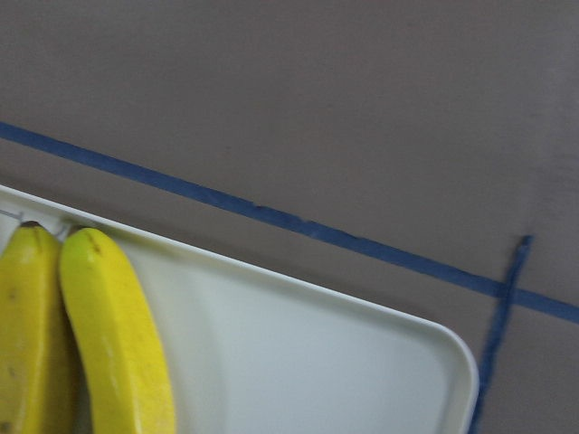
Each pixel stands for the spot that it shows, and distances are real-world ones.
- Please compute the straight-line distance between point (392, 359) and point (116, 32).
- That's roughly 282 mm.
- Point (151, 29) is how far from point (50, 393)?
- approx 234 mm
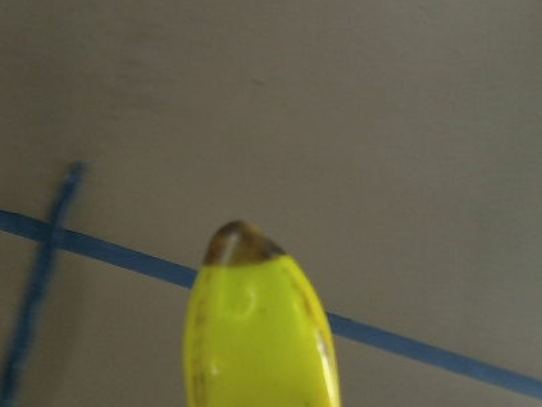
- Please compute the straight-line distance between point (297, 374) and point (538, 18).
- That's roughly 327 mm.
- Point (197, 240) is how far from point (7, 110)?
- approx 113 mm
